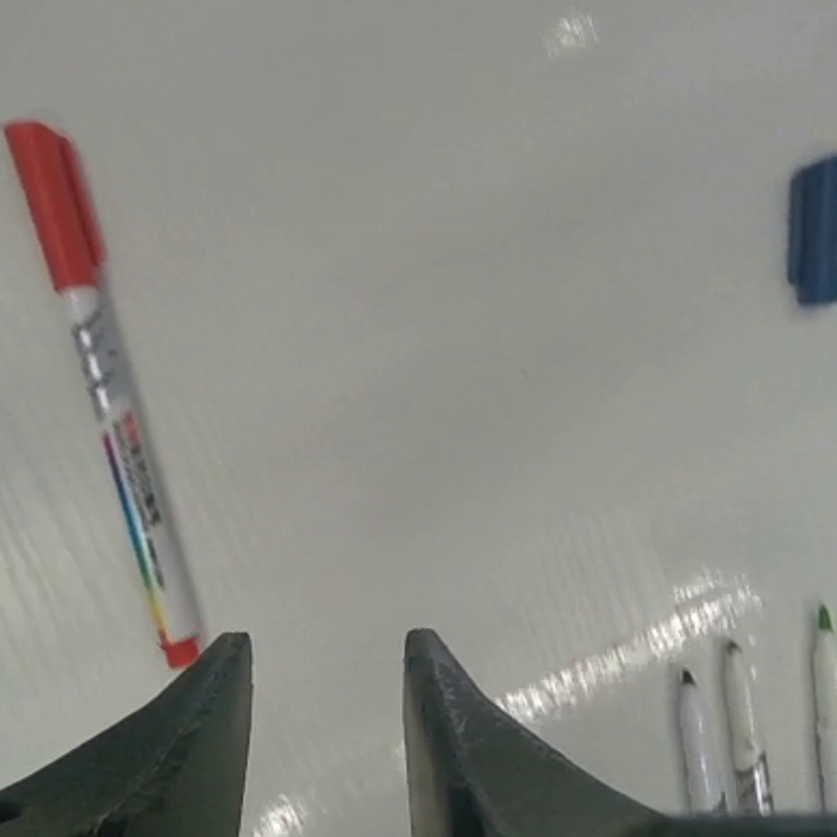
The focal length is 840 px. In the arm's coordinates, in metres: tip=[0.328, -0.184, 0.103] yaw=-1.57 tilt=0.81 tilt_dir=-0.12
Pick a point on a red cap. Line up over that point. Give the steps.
Red cap: pixel (46, 155)
Spot straight below the gripper: (304, 590)
Offset right in the image ≈ -0.063 m
Offset up in the image ≈ 0.109 m
Image right, in the arm's axes = (cos(yaw), sin(yaw)) = (cos(-1.57), sin(-1.57)) = (0.001, -1.000)
Image up, in the arm's axes = (-sin(yaw), cos(yaw)) = (1.000, 0.001)
Move = offset right × image right + offset up × image up = -0.063 × (0.001, -1.000) + 0.109 × (1.000, 0.001) = (0.109, 0.063) m
Target = tip + move = (0.328, -0.184) + (0.109, 0.063) = (0.437, -0.121) m
Length of the move = √(0.109² + 0.063²) = 0.126 m
Already lined up (within 0.02 m)? 0.126 ≥ 0.02, so no
